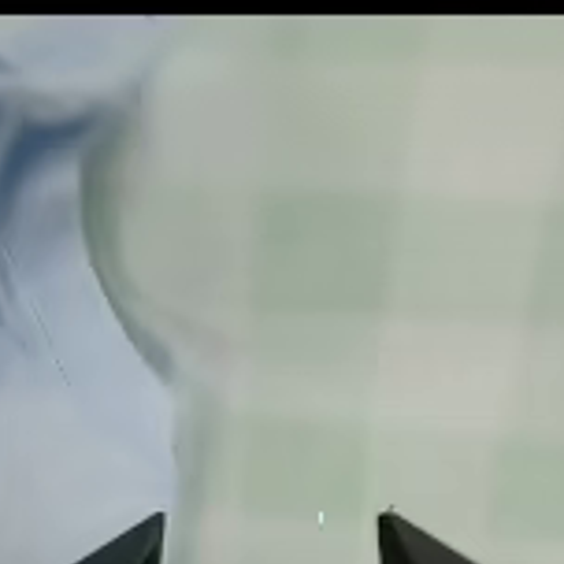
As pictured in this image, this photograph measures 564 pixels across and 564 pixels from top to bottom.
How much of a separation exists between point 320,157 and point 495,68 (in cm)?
5.6

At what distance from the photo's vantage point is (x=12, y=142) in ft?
0.915

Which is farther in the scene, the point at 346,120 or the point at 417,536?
the point at 346,120

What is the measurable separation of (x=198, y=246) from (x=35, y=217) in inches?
2.20

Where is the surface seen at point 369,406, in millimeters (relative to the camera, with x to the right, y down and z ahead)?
(29, 41, 281)

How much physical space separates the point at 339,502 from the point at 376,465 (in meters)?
0.020

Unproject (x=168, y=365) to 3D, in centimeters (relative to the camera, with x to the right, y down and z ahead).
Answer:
(-3.9, 2.9, 29.2)

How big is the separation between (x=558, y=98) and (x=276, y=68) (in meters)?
0.083

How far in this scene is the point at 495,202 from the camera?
0.260 metres

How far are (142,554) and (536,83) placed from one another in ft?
0.576

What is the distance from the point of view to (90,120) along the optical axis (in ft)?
0.899

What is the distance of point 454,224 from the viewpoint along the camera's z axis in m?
0.264

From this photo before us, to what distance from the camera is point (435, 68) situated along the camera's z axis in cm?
25.7

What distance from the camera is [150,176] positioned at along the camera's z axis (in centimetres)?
27.6

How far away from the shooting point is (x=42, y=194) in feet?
0.928

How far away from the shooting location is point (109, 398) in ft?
0.979

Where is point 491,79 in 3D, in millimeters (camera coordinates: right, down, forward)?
(61, -58, 256)

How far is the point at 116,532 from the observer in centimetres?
31.2

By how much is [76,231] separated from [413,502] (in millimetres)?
148

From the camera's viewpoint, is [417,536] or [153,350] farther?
[153,350]
